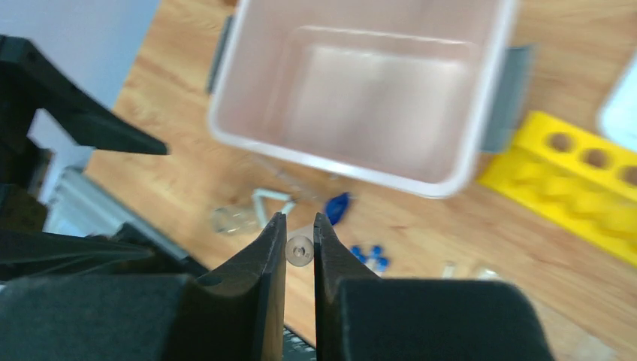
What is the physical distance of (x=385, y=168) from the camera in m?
0.442

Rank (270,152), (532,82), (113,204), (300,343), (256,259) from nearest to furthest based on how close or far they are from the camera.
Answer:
(256,259) < (270,152) < (532,82) < (300,343) < (113,204)

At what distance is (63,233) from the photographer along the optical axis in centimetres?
64.5

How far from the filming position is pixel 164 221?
0.568 metres

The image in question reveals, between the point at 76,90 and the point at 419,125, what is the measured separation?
14.69 inches

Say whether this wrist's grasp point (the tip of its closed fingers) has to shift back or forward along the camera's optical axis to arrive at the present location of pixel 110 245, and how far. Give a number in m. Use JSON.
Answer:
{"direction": "forward", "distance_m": 0.074}

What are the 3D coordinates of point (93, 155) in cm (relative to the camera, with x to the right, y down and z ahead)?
(-44.7, -4.7, 64.6)

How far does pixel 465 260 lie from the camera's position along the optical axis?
402 millimetres

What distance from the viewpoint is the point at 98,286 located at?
0.108 ft

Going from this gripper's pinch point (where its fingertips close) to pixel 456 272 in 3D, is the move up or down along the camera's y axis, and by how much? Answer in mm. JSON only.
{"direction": "down", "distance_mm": 99}

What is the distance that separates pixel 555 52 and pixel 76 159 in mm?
847

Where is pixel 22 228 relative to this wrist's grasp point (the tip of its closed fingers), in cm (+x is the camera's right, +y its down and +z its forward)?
(-19.4, 1.4, 6.9)

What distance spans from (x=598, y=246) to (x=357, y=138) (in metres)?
0.308

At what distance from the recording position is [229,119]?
0.394 metres

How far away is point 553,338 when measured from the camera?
36.3 cm

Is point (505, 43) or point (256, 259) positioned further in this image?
point (505, 43)

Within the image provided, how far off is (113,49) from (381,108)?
21.85 inches

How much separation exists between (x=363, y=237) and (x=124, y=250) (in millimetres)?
301

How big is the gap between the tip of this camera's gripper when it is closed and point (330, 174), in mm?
327

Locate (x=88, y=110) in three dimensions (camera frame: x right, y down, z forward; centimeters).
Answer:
(-16.7, -5.0, 23.5)

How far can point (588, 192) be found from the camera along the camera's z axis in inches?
13.72

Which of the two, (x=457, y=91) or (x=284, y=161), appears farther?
(x=284, y=161)

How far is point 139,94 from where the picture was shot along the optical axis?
62.0 cm

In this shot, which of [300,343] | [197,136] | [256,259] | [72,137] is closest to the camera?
[256,259]

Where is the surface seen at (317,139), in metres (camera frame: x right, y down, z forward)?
(0.003, -0.058, 0.483)

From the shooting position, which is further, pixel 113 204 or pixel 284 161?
pixel 113 204

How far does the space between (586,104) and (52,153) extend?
549 mm
